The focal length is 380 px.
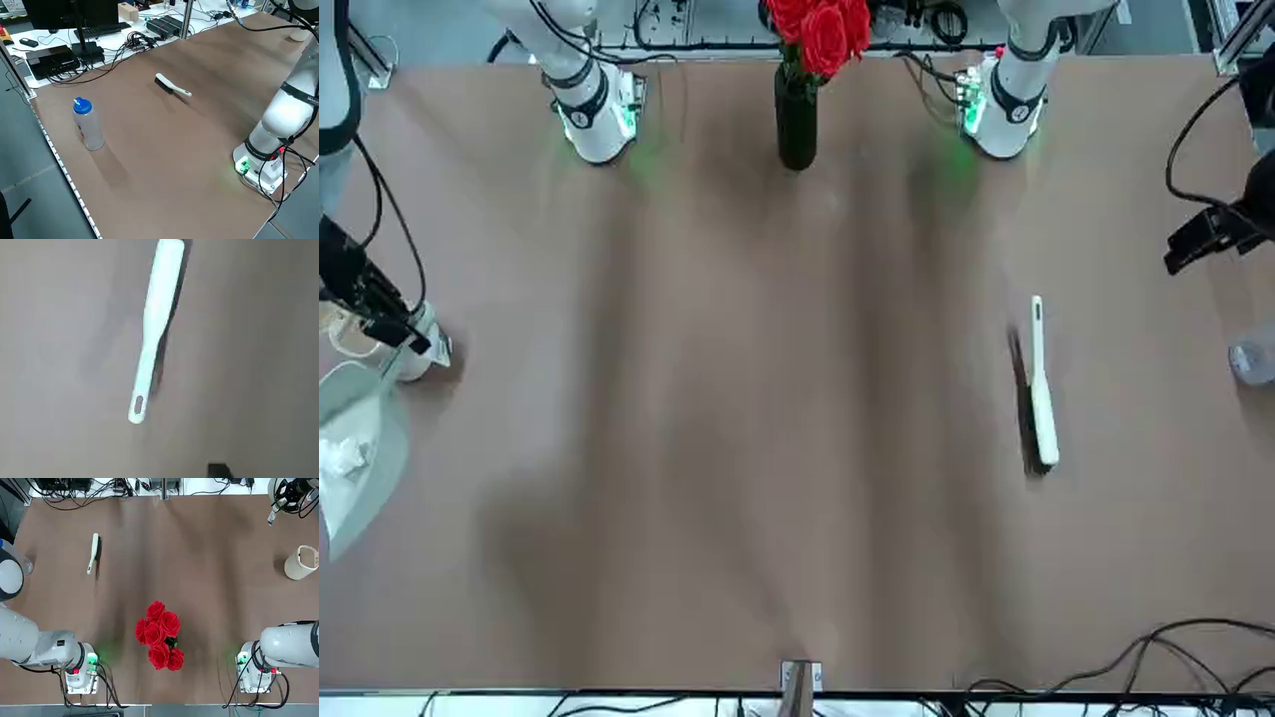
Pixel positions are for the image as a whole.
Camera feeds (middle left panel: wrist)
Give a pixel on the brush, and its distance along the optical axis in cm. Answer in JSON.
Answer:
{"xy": [156, 326], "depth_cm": 56.5}

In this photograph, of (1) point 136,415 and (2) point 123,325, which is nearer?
(1) point 136,415

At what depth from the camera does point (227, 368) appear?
63.1 centimetres

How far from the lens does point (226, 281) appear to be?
23.52 inches

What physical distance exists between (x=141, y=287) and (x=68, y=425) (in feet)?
0.89

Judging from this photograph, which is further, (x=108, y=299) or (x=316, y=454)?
(x=316, y=454)

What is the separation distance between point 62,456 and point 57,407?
0.09 meters

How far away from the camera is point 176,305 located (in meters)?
0.60

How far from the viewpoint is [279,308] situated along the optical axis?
1.998 feet

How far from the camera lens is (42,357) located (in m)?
0.62

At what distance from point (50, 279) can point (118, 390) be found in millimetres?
215

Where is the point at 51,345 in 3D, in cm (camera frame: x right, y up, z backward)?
(-18.0, 2.2, -61.8)

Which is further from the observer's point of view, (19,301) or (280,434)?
(280,434)

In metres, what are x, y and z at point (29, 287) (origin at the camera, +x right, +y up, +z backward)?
(-0.212, 0.117, -0.594)

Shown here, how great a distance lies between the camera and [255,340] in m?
0.62

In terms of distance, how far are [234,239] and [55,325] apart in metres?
0.32

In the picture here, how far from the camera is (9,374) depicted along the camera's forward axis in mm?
629

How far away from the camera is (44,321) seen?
0.61m
